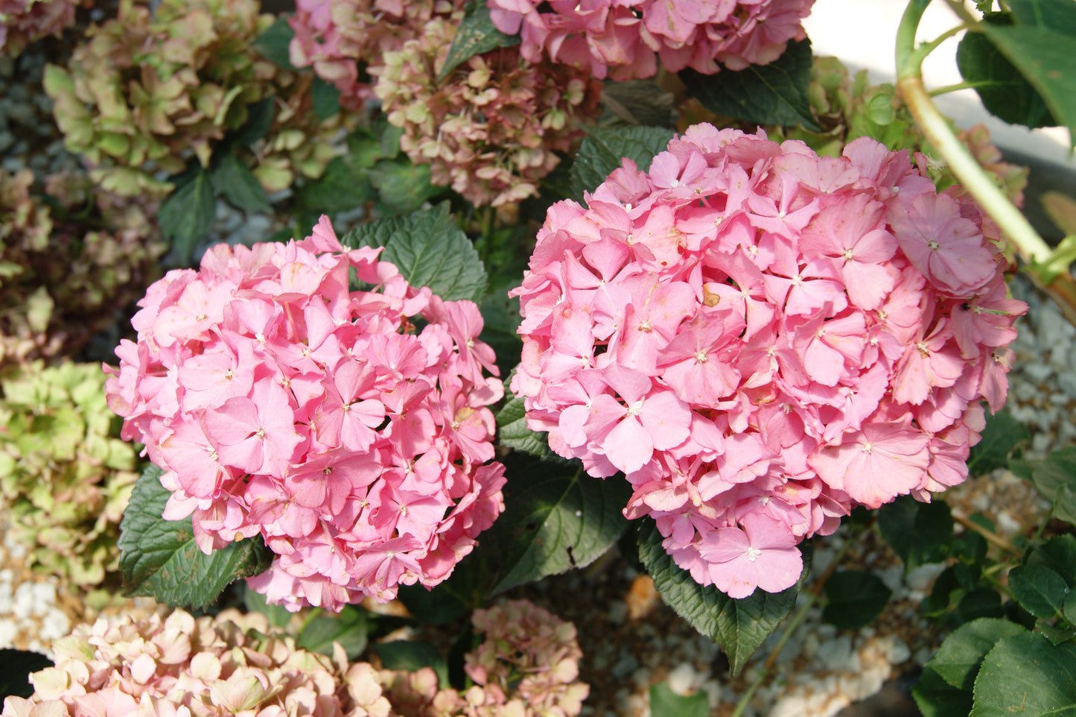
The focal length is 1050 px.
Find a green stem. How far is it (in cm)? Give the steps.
Position in the image: (971, 172)
Endpoints: (899, 80), (1042, 263)
Apparent span = √((1042 − 899)² + (263 − 80)²) = 232 px
Real span ≈ 6.0 cm
Depth = focal length × real span ÷ apparent span = 1050 × 6.0 ÷ 232 = 27.2 cm
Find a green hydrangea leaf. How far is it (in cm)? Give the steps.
Position in the image: (715, 603)
Endpoints: (640, 554), (768, 636)
Apparent span = √((768 − 640)² + (636 − 554)²) = 152 px
Real span ≈ 5.5 cm
Depth = focal length × real span ÷ apparent span = 1050 × 5.5 ÷ 152 = 38.0 cm
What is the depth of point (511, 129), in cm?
47.1
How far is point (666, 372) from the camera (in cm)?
30.4
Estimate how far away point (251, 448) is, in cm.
32.4
